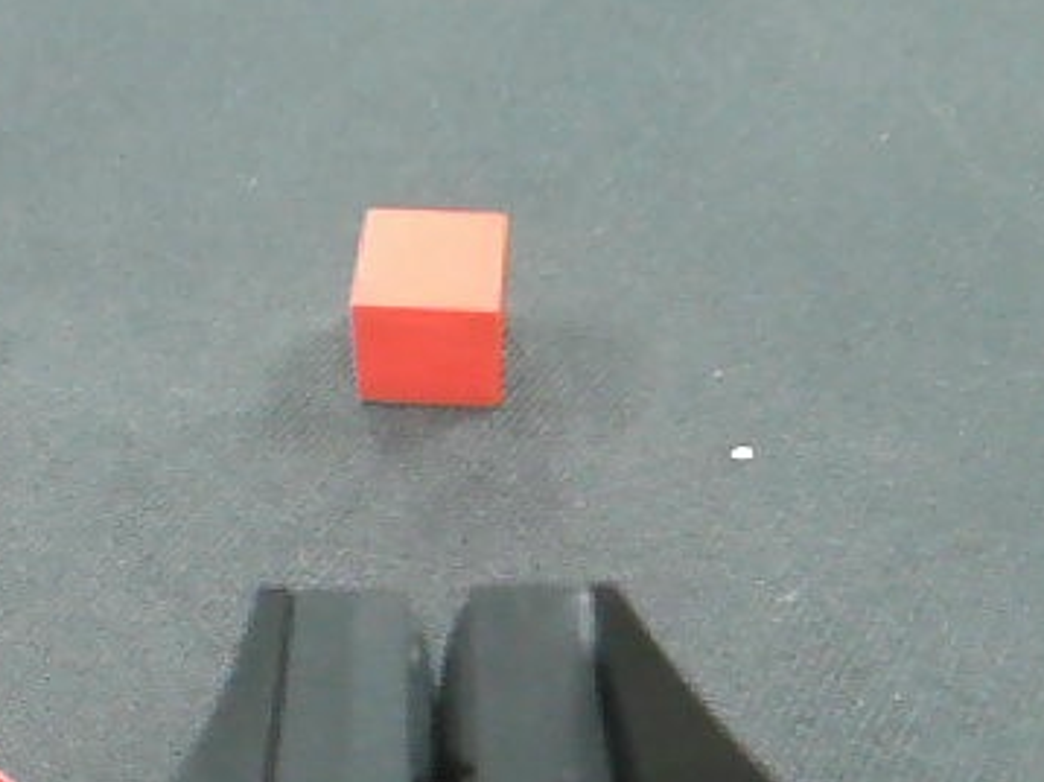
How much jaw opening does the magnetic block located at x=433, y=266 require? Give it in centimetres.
It's about 3.6 cm across.

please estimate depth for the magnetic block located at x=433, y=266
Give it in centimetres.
The depth is 33.9 cm.

